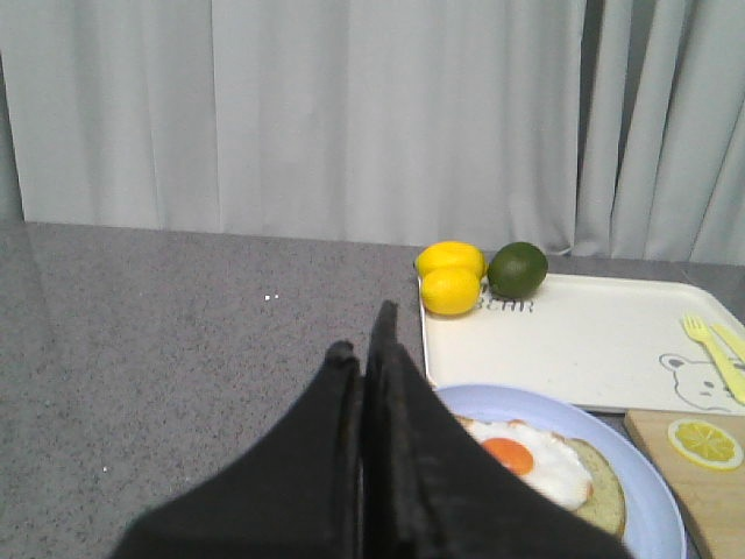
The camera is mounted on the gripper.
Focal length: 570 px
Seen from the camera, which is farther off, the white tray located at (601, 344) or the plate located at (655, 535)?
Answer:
The white tray
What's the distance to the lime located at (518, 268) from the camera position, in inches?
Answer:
Approx. 27.1 in
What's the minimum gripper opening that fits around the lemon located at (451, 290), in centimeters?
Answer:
Approx. 6.7 cm
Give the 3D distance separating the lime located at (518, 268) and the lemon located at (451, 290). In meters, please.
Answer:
Approx. 0.100 m
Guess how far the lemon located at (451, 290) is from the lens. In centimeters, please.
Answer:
Approx. 64.7 cm
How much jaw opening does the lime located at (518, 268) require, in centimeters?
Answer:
Approx. 6.2 cm
